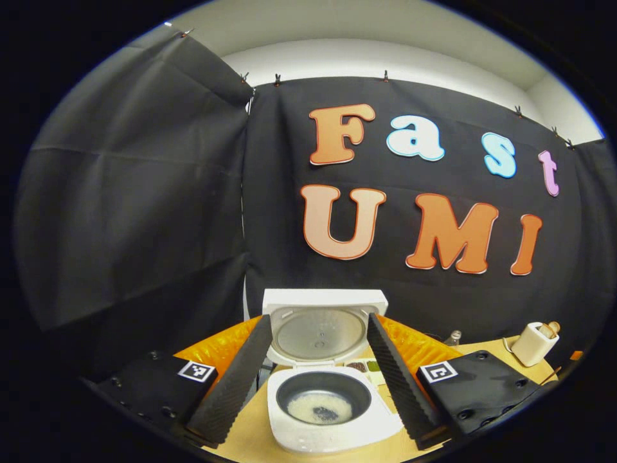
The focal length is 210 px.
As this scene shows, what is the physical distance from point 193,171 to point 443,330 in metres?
1.217

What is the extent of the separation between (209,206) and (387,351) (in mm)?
746

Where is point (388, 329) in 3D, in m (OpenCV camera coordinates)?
(0.054, 0.076, 0.117)

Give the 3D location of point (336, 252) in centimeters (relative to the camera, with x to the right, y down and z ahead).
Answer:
(11.0, 9.4, 80.1)

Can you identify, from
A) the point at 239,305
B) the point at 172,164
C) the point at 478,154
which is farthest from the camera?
the point at 239,305

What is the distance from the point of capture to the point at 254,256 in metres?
0.932

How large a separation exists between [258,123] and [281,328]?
975 millimetres

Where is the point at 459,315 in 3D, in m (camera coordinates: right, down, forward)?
(0.643, 0.408, 0.632)

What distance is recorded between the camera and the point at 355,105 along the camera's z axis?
722 mm

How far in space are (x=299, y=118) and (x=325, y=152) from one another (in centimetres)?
24.6

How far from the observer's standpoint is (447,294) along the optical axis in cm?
65.6

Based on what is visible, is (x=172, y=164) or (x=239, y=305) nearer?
(x=172, y=164)

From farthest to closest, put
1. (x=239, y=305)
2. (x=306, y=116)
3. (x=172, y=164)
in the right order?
(x=239, y=305) → (x=306, y=116) → (x=172, y=164)

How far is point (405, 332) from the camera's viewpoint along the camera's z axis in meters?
0.107

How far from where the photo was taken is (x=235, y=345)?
0.329 ft

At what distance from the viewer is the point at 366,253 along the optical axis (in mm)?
761

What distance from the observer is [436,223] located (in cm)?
65.3

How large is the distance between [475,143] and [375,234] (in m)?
0.653

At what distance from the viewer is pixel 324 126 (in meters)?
0.770

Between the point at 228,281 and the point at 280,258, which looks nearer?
the point at 228,281

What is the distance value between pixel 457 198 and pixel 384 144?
0.375m

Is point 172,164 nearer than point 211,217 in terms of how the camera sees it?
Yes

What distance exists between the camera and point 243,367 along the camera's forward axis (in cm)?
8.5
